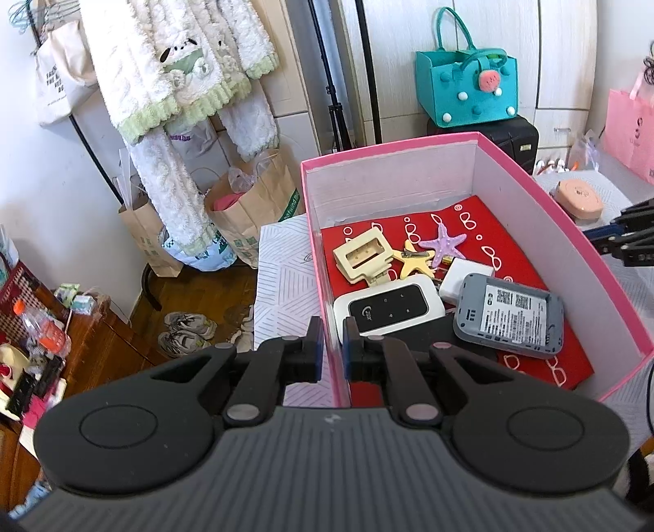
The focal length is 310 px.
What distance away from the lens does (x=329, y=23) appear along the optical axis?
3.003ft

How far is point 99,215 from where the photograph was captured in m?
0.935

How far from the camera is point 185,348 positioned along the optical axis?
996 mm

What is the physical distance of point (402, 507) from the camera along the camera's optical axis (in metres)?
0.035

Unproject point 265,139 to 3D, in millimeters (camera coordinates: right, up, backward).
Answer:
(-231, 402, -1007)

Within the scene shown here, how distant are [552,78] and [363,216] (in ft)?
3.705

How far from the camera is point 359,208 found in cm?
34.9

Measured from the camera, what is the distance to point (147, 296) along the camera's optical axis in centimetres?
115.7

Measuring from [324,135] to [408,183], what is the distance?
0.948 meters

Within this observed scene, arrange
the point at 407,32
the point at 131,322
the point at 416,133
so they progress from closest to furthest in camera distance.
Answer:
the point at 407,32 < the point at 416,133 < the point at 131,322

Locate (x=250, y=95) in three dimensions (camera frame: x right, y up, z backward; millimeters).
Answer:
(-264, 518, -884)

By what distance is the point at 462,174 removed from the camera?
1.096 ft

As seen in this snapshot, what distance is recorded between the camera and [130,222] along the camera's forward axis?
0.964 m

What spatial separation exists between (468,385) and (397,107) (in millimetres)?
1017

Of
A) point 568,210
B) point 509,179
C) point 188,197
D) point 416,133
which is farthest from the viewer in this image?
point 416,133

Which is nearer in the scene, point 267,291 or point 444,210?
point 267,291

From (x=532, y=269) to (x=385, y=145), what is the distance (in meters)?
0.198

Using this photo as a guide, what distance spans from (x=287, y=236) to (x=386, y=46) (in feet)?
2.502

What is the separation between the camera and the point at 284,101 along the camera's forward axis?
1.000m

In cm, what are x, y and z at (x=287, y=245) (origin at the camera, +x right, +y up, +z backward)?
(-5.3, 1.0, -36.3)

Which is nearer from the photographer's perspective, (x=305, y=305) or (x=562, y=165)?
(x=305, y=305)

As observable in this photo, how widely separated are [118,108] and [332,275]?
1.633 feet
